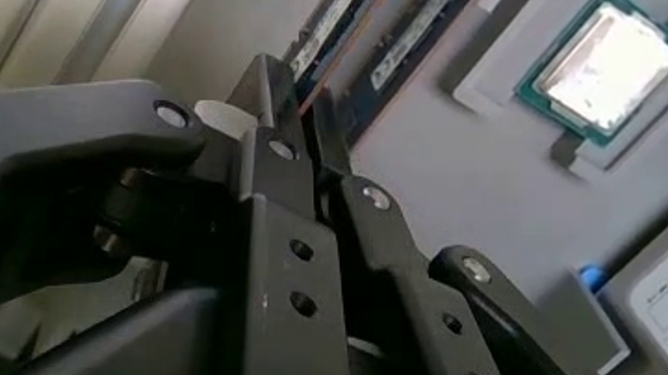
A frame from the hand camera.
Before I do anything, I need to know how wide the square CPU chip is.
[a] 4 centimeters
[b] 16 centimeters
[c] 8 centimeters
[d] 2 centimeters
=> [a]
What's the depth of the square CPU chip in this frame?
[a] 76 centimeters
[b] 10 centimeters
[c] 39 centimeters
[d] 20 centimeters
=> [d]
